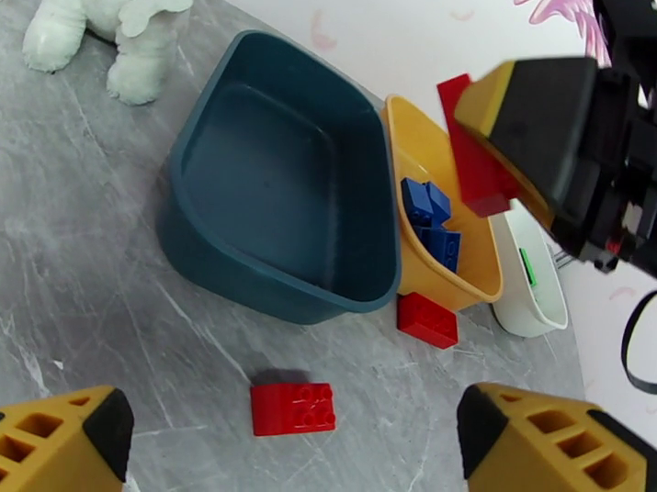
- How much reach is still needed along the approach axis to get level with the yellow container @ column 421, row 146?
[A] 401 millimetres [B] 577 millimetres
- [A] 401 millimetres
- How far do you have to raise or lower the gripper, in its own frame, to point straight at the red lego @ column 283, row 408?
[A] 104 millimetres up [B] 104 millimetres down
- [B] 104 millimetres down
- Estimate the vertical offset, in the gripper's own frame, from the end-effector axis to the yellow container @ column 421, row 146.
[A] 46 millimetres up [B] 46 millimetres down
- [B] 46 millimetres down
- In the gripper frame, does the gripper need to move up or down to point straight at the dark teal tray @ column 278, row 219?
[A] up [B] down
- [B] down
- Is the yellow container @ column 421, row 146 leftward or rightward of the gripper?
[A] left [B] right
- [B] right
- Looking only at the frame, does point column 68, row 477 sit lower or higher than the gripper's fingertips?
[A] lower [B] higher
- [A] lower
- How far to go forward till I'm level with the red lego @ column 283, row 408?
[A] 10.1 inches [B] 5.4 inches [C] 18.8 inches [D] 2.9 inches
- [D] 2.9 inches
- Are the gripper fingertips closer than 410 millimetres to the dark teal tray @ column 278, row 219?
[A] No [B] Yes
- [B] Yes
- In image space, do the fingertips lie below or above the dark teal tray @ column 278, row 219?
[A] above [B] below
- [B] below
